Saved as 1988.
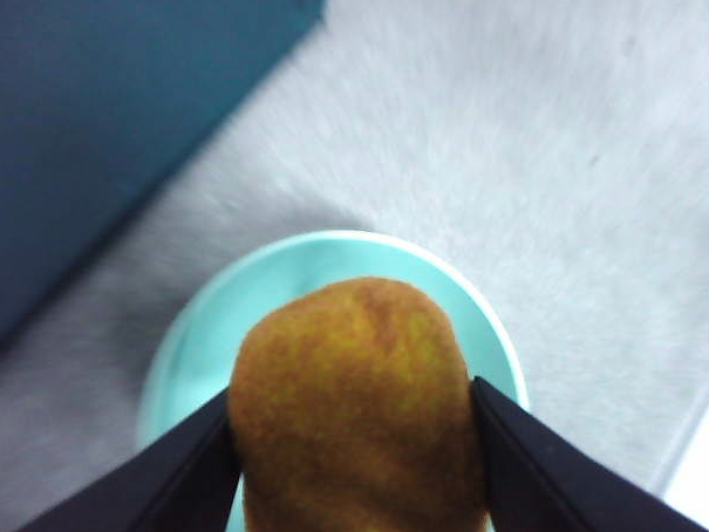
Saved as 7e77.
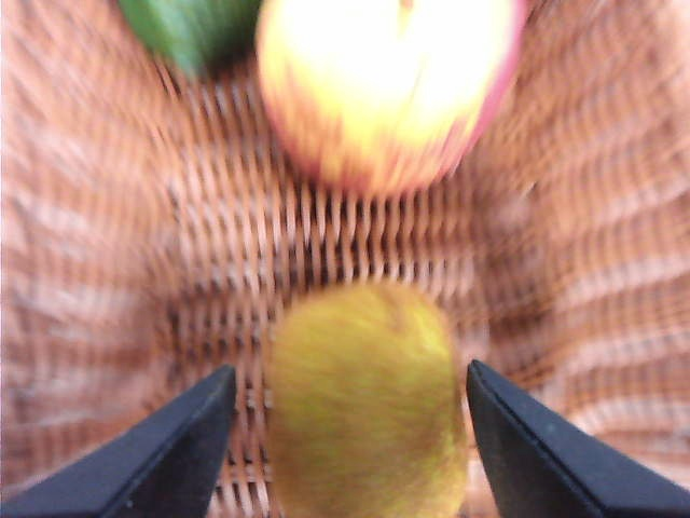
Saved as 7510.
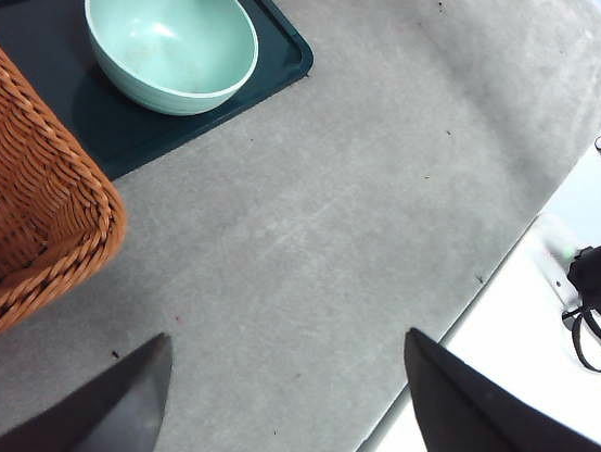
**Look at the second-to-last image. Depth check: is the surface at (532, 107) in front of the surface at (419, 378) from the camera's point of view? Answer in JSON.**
{"result": false}

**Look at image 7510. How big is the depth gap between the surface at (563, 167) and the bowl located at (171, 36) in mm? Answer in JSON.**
{"result_mm": 189}

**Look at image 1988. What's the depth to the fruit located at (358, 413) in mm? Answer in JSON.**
{"result_mm": 94}

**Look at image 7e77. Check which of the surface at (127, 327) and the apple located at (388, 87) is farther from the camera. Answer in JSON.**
{"result": "surface at (127, 327)"}

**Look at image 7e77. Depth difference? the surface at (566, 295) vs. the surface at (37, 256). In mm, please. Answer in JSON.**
{"result_mm": 44}

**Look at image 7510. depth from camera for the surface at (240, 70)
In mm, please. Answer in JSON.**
{"result_mm": 366}

